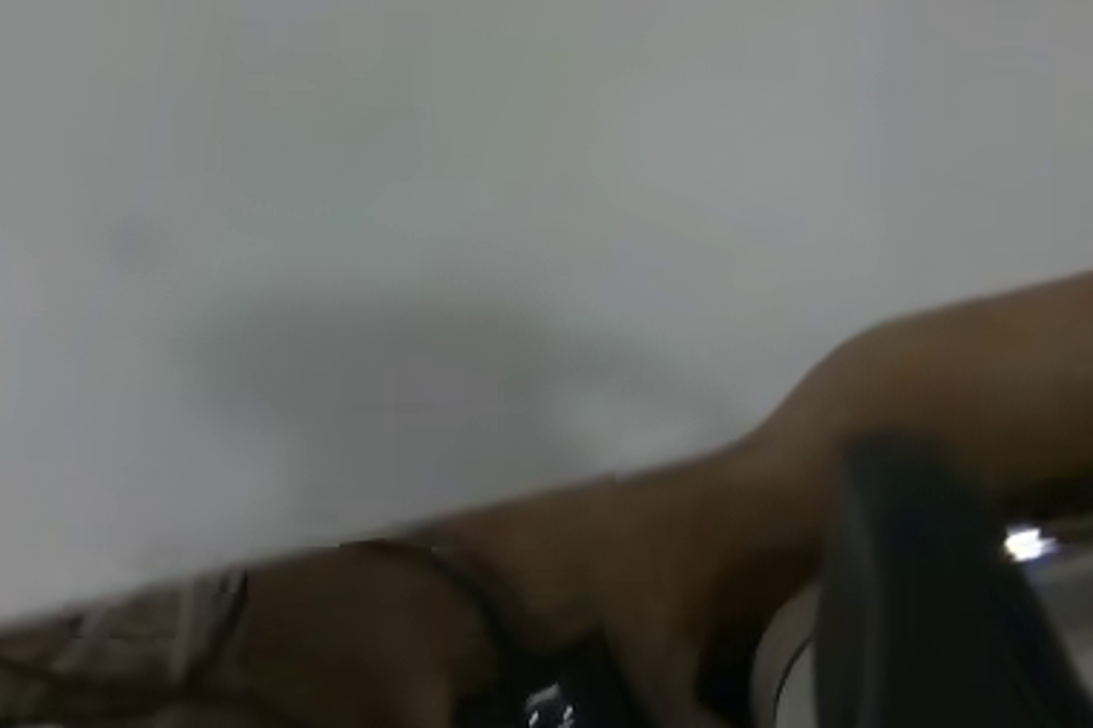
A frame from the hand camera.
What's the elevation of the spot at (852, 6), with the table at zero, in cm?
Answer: 0.0cm.
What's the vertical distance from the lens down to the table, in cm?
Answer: 52.1cm.
